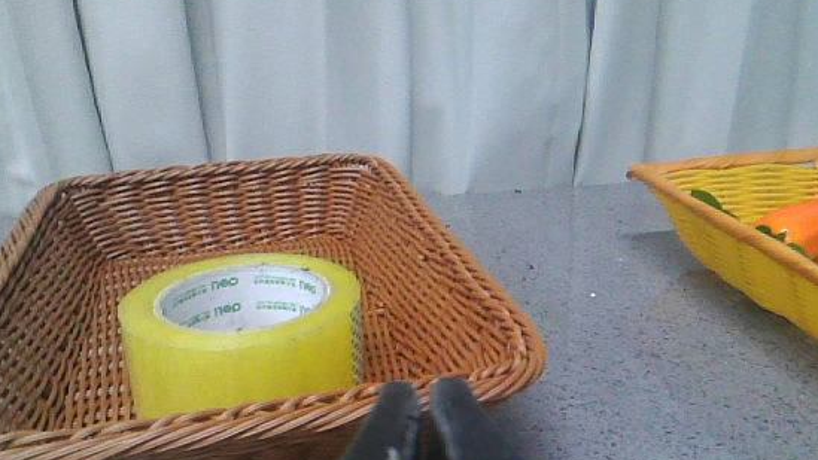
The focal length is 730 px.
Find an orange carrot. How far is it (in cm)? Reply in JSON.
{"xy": [809, 225], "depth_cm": 49.7}
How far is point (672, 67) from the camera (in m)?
0.733
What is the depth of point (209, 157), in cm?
66.3
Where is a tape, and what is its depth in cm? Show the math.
Position in the image: (186, 344)
Edge pixels: (124, 347), (360, 310)
Size in the image = sqrt((360 - 124)**2 + (347 - 310)**2) = 239 px
Actual size ~ 10.2 cm
Distance = focal length * actual size / size in the image = 730 * 10.2 / 239 = 31.2 cm
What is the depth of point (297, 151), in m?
0.669
